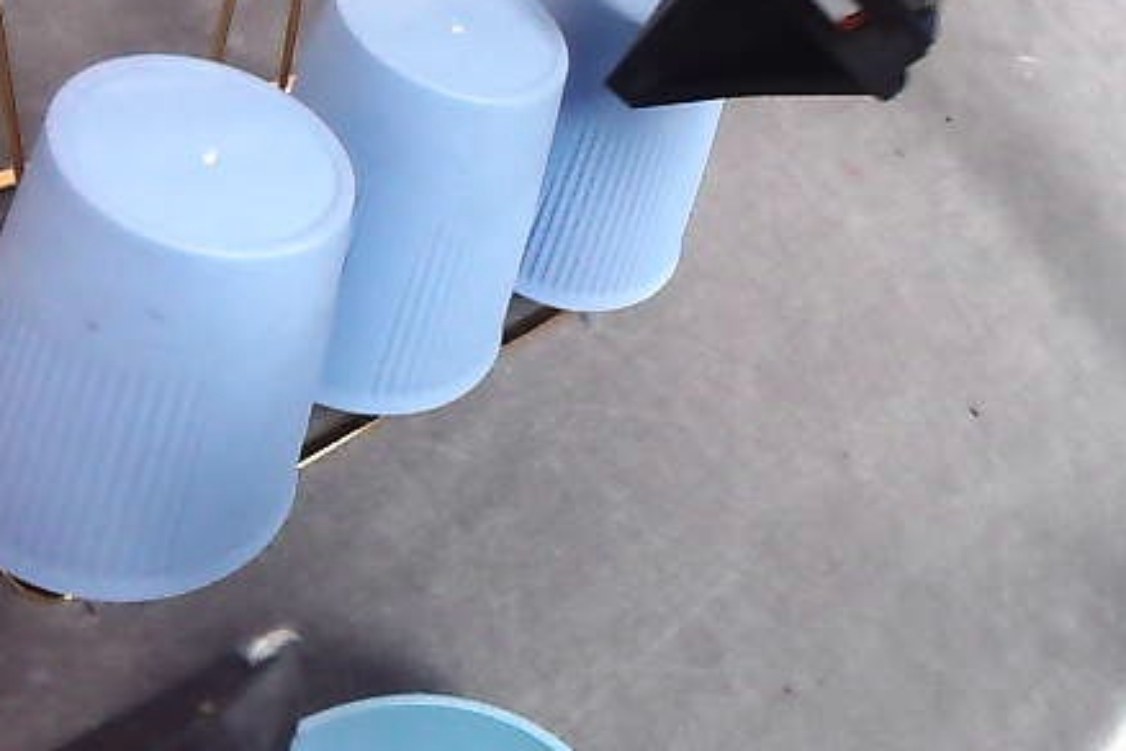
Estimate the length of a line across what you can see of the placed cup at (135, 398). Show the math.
Physical span ~ 12.7 cm
Edge pixels: (68, 593), (248, 75)
Apparent span = sqrt((248 - 68)**2 + (593 - 75)**2) = 548 px
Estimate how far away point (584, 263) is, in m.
0.374
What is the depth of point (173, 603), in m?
0.328
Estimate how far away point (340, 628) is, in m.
0.345
